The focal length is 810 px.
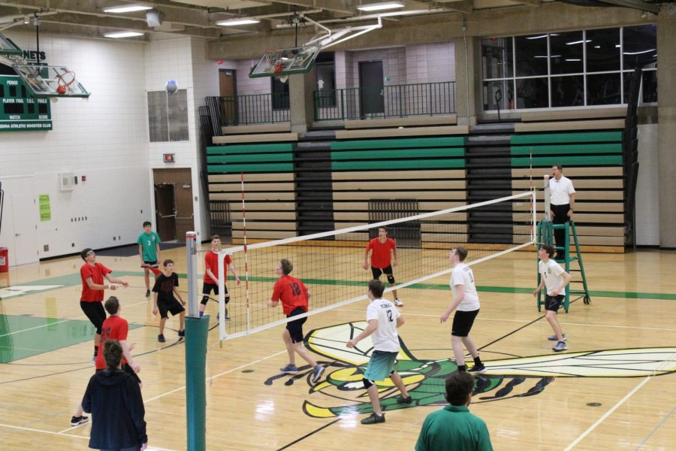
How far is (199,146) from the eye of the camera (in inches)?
1049

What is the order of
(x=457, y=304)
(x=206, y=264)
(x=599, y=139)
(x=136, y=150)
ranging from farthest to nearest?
(x=136, y=150) → (x=599, y=139) → (x=206, y=264) → (x=457, y=304)

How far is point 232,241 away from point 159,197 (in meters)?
3.12

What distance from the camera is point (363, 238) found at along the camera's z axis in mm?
24500

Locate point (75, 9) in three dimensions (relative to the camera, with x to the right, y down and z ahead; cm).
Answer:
(-615, -506, 1900)

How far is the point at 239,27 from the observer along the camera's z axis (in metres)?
25.3

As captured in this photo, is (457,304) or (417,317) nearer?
(457,304)

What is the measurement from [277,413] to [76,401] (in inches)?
112

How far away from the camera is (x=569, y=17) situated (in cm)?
2108

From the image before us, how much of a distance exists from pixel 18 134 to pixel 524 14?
14437 mm

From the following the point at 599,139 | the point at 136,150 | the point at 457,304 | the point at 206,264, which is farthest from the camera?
the point at 136,150

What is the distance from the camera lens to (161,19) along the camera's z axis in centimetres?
1869

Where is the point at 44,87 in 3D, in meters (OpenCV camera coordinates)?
(-6.61, -3.11, 18.27)

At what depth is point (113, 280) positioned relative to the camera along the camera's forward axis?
39.1 feet

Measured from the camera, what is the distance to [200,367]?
654 centimetres

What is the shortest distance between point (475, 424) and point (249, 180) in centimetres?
2172

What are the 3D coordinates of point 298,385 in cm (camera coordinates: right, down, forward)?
(-52, 211, 1070)

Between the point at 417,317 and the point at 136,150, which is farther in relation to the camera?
the point at 136,150

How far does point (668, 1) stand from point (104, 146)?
55.2 feet

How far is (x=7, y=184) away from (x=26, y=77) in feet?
19.0

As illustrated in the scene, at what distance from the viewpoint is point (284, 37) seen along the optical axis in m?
25.4

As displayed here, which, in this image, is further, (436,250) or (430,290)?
(436,250)

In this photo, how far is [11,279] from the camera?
69.2 feet
